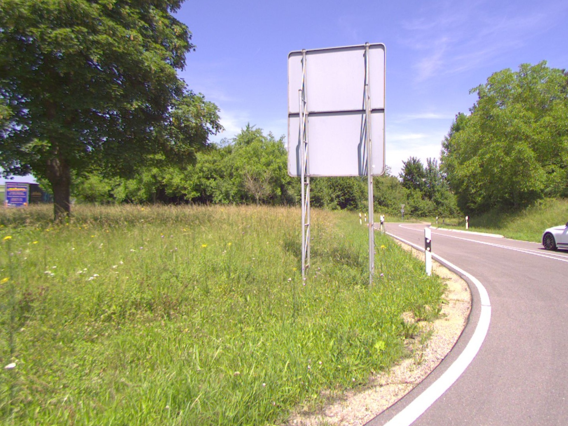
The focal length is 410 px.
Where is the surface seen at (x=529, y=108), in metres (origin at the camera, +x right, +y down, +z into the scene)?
(18.37, -7.46, 29.37)

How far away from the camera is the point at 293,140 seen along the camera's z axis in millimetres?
8474

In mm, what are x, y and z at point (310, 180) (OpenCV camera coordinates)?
(546, -644, 8288)

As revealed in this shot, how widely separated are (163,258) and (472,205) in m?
39.5

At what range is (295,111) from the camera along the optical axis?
843cm

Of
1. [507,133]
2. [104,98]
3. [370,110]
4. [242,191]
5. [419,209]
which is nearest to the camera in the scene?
[370,110]

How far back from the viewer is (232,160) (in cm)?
4787

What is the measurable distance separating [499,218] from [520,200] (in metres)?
2.09

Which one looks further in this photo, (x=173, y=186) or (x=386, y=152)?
(x=173, y=186)

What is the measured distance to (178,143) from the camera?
14.2m

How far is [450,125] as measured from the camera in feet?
153

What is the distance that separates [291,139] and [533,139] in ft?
85.1

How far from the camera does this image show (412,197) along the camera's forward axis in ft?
253

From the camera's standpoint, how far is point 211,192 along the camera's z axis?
46.8 m

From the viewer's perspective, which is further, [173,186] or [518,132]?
[173,186]

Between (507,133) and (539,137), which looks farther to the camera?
(507,133)

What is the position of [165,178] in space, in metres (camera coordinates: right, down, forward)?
(-12.56, -3.58, 44.08)

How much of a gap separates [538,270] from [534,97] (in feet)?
99.2

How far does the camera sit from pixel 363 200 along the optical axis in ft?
211

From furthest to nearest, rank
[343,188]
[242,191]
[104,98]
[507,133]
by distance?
[343,188] → [242,191] → [507,133] → [104,98]

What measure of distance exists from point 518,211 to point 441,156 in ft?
40.4

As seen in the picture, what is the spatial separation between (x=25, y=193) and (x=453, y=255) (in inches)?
2145

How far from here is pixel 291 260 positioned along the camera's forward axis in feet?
25.1
